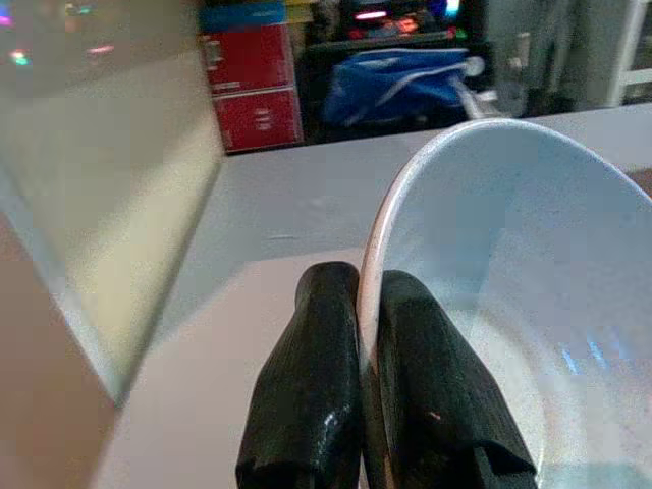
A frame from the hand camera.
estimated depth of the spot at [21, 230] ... 23.5 centimetres
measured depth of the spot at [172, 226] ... 44.9 centimetres
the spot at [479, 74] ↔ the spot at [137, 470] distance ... 100.9 centimetres
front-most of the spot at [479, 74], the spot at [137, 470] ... the spot at [137, 470]
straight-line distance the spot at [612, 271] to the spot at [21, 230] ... 29.1 centimetres
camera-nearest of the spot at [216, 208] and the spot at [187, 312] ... the spot at [187, 312]
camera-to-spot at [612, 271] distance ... 15.0 centimetres
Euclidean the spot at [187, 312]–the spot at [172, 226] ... 12.7 centimetres
